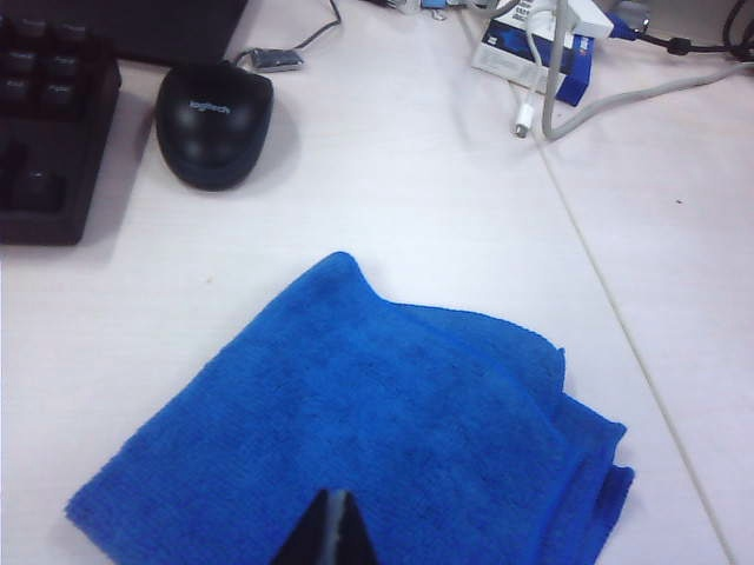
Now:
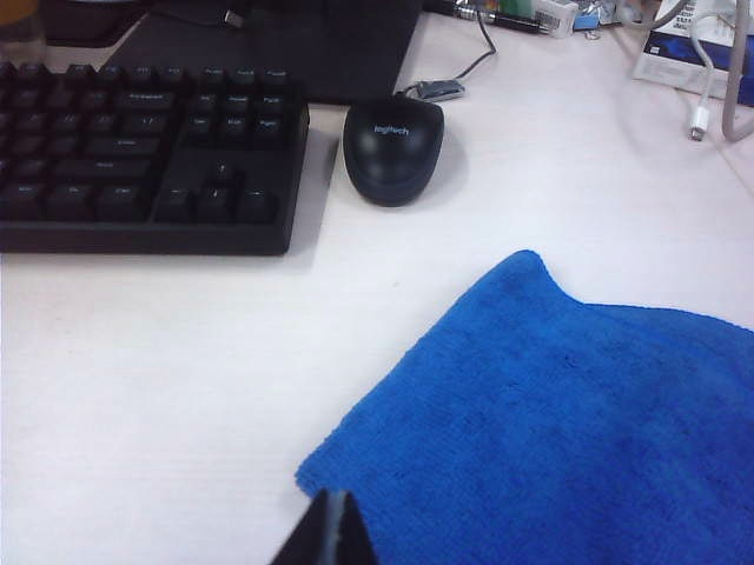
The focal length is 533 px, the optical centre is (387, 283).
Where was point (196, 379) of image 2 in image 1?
out of view
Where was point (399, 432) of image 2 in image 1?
[186, 456]
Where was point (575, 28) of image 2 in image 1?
[423, 6]
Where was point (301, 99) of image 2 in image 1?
[107, 58]
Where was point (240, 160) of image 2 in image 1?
[21, 131]
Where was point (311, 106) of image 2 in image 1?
[124, 64]
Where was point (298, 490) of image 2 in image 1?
[72, 522]
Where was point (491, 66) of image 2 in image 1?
[335, 38]
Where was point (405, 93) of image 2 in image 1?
[237, 60]
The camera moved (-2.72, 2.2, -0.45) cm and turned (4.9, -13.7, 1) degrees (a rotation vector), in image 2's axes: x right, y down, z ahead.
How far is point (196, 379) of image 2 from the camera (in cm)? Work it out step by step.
In image 1: out of view, so can't triangulate
Depth by eye ~ 23.0 cm
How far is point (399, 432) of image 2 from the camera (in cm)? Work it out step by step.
In image 1: (186, 456)
Lens distortion: small
Without the rotation = (186, 456) rotated by (-4.9, 13.7, -1) degrees = (321, 499)
Parallax in x = 321 - 399 = -78 px
Pixels from centre = 321 - 387 = -66 px
Depth = (focal length * move right - pixels from centre * move ahead) / parallax = (533 * (-2.72) - (-66) * (-0.45)) / (-78) = (-1449.76 - 29.7) / (-78) = -1479.46 / (-78) = 19.0 cm
